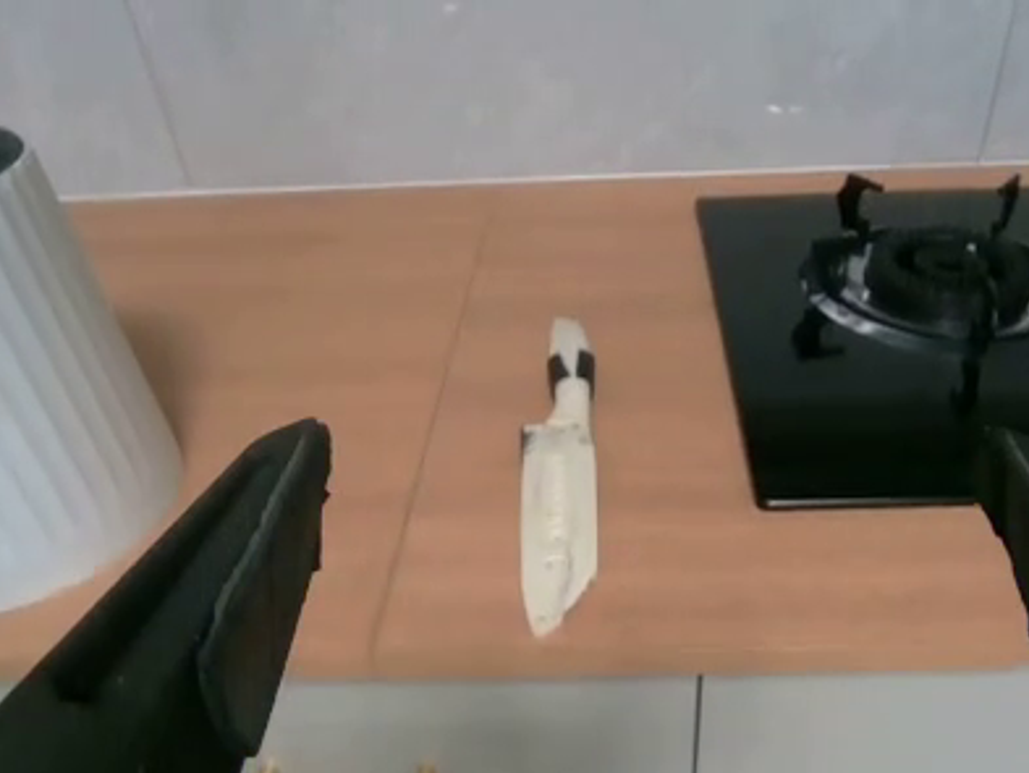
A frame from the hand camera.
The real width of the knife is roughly 38 millimeters.
